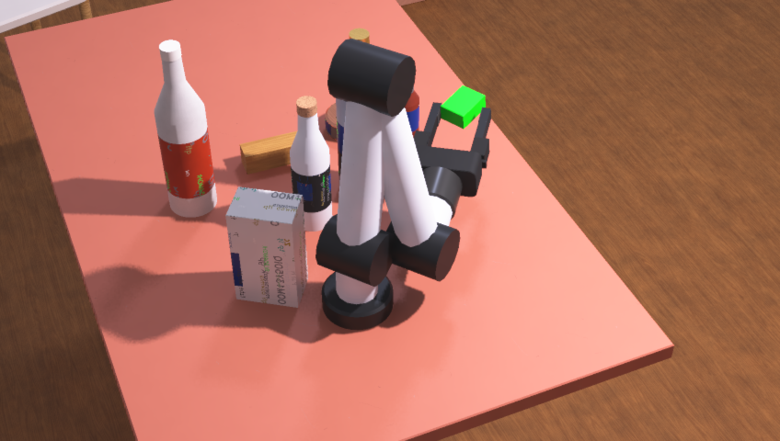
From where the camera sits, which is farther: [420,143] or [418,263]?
[420,143]

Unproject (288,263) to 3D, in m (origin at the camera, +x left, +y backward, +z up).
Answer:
(0.144, -1.636, -0.061)

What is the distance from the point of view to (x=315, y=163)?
1.73m

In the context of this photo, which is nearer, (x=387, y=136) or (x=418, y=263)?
(x=387, y=136)

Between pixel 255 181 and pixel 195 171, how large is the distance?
0.15 meters

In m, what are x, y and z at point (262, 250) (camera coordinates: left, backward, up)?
(0.179, -1.628, -0.042)

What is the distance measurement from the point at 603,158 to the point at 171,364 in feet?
5.70

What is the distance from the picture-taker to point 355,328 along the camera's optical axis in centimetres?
165.8

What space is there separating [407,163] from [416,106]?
17.07 inches

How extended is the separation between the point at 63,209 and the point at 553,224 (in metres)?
0.78

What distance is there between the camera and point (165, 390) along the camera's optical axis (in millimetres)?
1584

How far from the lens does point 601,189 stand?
2.98m

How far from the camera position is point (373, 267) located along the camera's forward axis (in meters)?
1.59

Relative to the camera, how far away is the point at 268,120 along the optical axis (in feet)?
6.65

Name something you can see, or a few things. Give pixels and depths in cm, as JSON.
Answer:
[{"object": "block", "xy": [267, 152], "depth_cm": 190.4}, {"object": "box", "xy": [268, 246], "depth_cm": 162.1}]

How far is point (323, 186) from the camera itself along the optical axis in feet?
5.79

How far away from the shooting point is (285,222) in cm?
158.4
